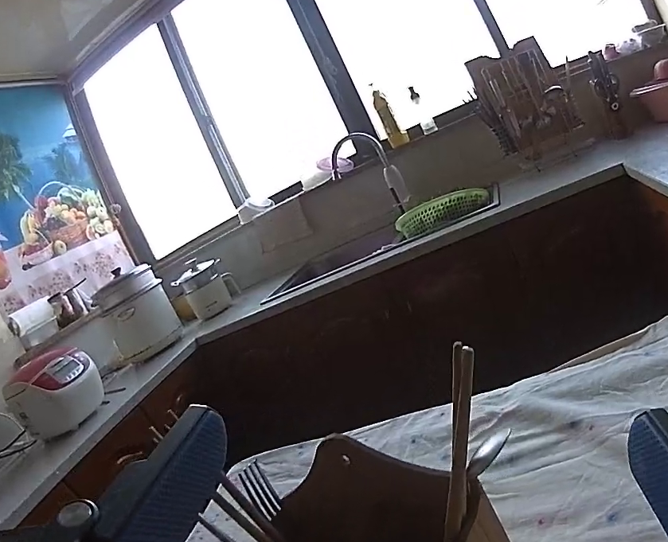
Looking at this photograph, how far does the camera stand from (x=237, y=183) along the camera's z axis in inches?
86.99

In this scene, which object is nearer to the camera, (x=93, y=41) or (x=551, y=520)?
(x=551, y=520)

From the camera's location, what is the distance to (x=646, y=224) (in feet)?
3.399

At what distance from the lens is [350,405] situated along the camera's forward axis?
1.515m

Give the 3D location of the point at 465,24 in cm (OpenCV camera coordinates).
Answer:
(48.3, -97.5, 170.6)

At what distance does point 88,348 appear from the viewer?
180.1cm

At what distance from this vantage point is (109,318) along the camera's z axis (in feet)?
5.332

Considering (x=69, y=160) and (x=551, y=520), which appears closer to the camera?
(x=551, y=520)

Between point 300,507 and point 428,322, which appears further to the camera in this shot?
point 428,322

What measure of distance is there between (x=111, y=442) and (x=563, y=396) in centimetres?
115.0

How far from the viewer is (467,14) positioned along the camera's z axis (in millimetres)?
1692

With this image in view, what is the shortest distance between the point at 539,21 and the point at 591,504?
1.832 m

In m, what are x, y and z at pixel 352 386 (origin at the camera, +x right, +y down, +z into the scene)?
(0.051, 0.355, 1.490)

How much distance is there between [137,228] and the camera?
245.3cm

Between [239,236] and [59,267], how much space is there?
2.826 ft

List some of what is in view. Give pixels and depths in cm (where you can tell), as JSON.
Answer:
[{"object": "fork", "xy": [259, 491], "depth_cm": 31.1}, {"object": "spoon", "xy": [487, 455]}]

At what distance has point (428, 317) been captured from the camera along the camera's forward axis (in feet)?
4.402

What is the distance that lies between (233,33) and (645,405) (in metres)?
2.169
